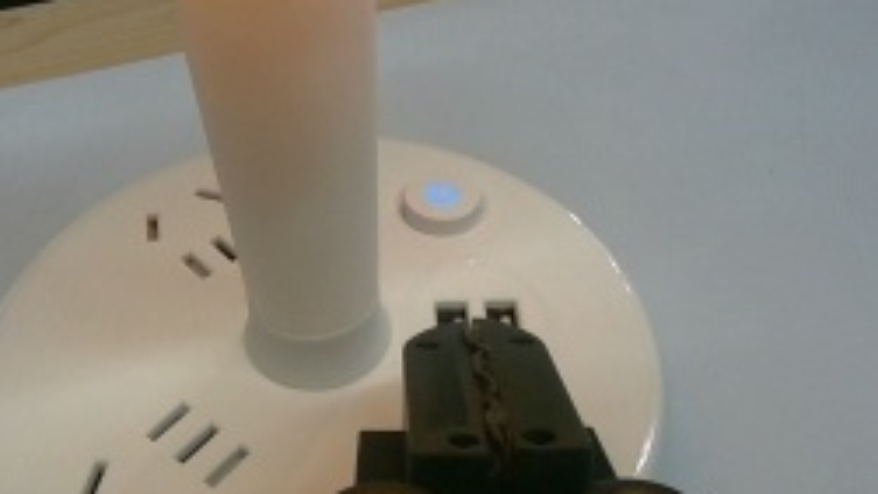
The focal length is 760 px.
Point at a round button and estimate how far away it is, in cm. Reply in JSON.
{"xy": [439, 197], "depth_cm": 14.6}
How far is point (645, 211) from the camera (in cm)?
19.3
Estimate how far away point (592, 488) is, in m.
0.076
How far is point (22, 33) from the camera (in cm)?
28.9
